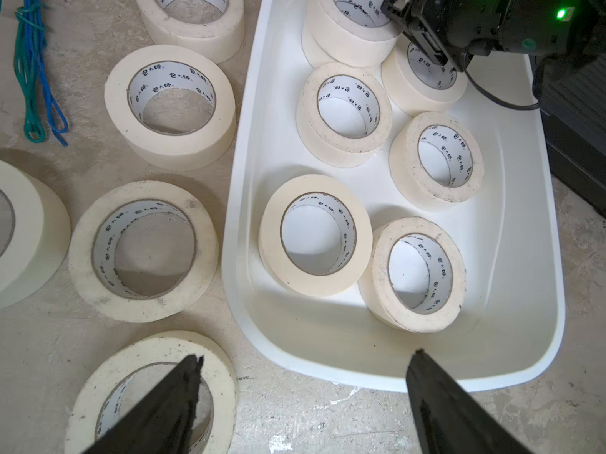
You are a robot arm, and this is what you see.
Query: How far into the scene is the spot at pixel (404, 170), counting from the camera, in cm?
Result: 30.8 centimetres
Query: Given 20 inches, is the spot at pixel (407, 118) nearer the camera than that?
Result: Yes
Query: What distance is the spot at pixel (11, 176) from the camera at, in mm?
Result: 212 millimetres
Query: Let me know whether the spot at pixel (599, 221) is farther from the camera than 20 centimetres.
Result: Yes
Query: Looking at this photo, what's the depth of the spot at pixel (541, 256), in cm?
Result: 26.3 centimetres
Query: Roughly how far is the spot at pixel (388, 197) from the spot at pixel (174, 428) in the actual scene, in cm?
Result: 30.2 centimetres
